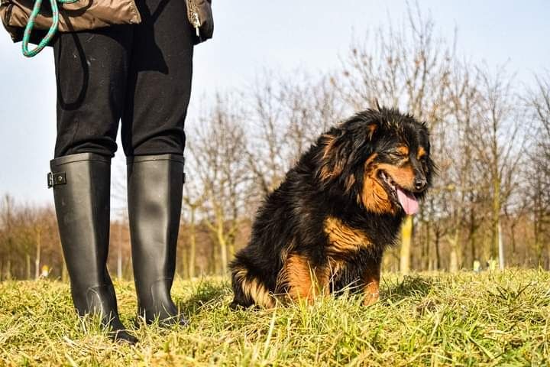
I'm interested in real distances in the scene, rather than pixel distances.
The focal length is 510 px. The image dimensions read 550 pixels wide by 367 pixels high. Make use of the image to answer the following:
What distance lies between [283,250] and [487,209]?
20274mm

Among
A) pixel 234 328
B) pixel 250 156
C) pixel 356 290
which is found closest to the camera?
pixel 234 328

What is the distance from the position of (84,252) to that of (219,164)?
2327 cm

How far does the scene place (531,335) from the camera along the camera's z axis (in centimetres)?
182

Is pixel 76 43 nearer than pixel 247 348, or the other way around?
pixel 247 348

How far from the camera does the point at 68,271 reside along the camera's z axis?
2357mm

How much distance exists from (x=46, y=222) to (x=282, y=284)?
3569cm

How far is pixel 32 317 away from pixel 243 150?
22.7m

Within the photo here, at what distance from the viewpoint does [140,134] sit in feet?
8.38

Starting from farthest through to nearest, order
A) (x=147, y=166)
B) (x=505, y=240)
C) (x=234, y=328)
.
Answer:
(x=505, y=240) > (x=147, y=166) > (x=234, y=328)

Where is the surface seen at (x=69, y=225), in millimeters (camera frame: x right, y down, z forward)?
(-951, 196, 2350)

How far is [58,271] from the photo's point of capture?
41.2m

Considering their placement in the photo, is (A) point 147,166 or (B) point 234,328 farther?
(A) point 147,166

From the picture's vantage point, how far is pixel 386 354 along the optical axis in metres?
1.57

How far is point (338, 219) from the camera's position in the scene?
10.7ft

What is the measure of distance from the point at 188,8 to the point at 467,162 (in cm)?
1895

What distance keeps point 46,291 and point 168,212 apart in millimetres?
2017

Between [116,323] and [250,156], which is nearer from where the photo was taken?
[116,323]

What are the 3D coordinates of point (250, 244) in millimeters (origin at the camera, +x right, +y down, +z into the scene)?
(-175, 443, 3709)

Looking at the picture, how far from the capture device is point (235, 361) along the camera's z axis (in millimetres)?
1490

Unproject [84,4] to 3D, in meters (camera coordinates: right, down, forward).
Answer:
(-0.83, -0.78, 2.22)

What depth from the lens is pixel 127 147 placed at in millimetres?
2635

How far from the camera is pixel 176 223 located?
2.62m
